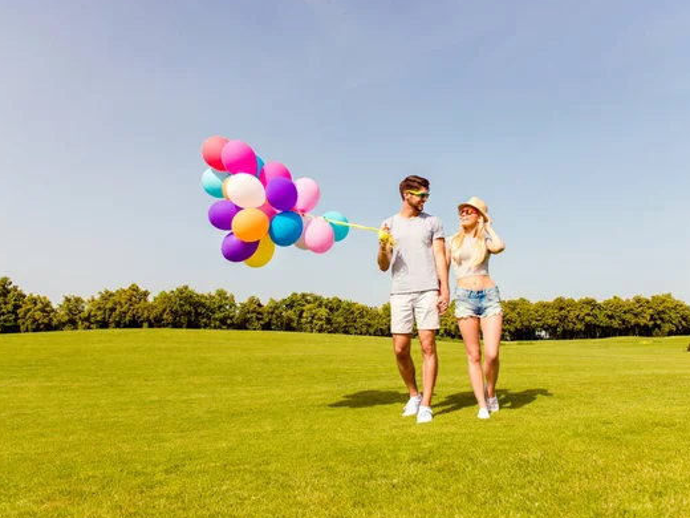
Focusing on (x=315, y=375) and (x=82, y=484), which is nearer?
(x=82, y=484)

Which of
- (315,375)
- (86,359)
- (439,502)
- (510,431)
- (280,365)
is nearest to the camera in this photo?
(439,502)

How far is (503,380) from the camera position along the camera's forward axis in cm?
1053

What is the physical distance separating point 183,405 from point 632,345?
43847mm

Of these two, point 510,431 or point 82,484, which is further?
point 510,431

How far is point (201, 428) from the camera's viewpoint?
19.4 feet

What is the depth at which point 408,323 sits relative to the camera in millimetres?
6307

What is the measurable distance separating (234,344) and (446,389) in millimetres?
20281

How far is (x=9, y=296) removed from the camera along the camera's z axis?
76.7 meters

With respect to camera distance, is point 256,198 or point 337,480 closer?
point 337,480

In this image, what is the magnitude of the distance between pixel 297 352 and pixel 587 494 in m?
19.9

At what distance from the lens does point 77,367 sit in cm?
1640

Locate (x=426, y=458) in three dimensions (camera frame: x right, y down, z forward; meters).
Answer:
(0.64, 1.57, 4.02)

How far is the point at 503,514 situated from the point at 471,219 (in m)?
4.16

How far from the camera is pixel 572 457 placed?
3.85 meters

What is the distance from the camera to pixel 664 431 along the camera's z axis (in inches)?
180

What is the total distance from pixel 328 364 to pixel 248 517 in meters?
13.7

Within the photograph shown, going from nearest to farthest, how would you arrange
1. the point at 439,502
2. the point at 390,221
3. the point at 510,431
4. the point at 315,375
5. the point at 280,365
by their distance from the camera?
the point at 439,502, the point at 510,431, the point at 390,221, the point at 315,375, the point at 280,365

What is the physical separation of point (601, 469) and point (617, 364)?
13347mm

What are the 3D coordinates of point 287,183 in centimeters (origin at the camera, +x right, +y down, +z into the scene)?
(-79, -103, 699)

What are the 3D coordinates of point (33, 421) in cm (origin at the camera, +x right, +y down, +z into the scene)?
(-420, 219, 686)

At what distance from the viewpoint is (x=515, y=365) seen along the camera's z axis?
15463 millimetres

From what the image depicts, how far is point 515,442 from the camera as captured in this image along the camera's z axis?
4.36 meters
